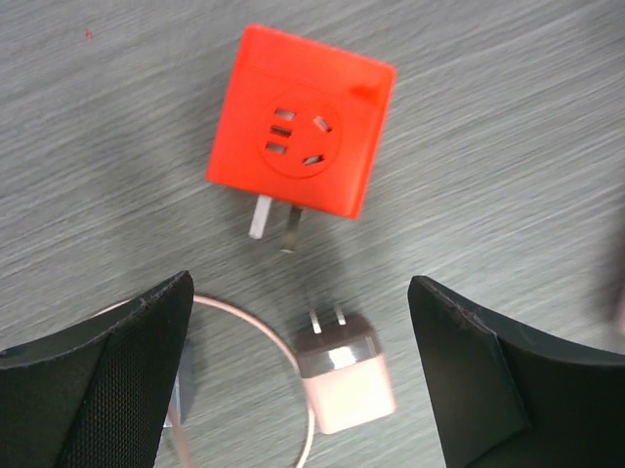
> find the forward offset of the red socket cube located at [301, 132] from the fingertips along the gripper's pointing direction
38 mm.
> left or right for the pink plug located at [344, 380]
Right.
> Depth to the pink plug located at [344, 380], please.
180 mm.
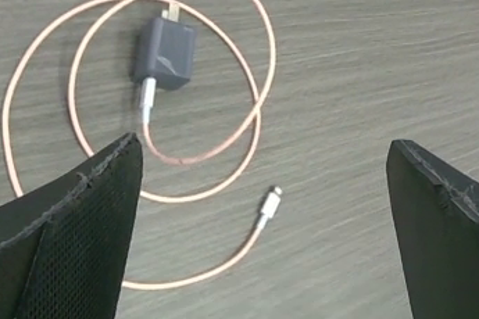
> find the forward offset of the plug located at [165, 56] from the fingertips along the gripper's pointing direction
128 mm.
> left or right for the plug located at [165, 56]
Left.
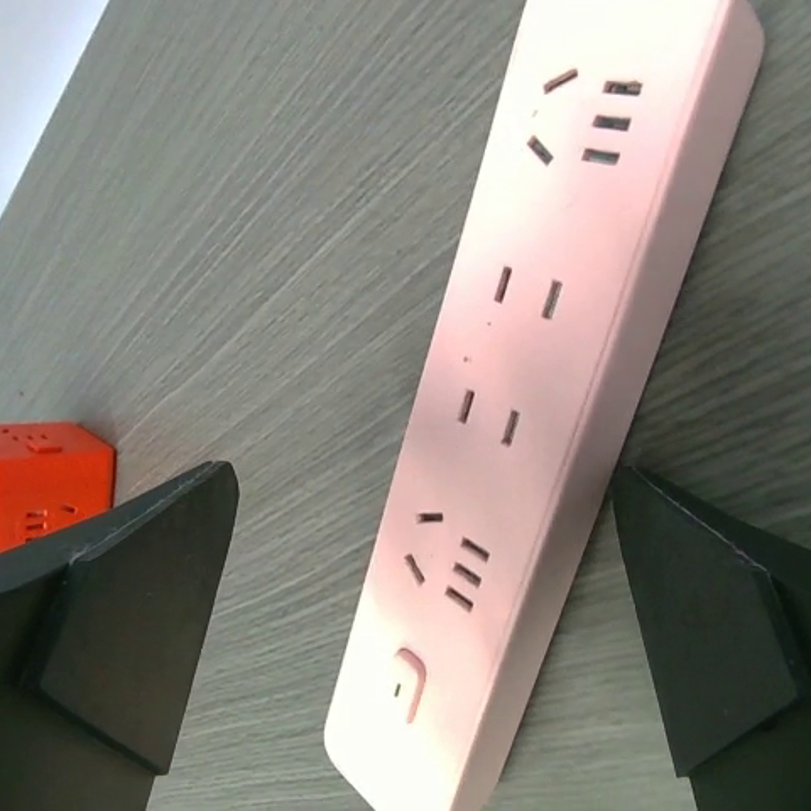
> find the forward offset of the pink power strip located at [566, 372] from the fingertips along the gripper's pointing direction
6 mm.
> left or right for the pink power strip located at [566, 372]
Right.
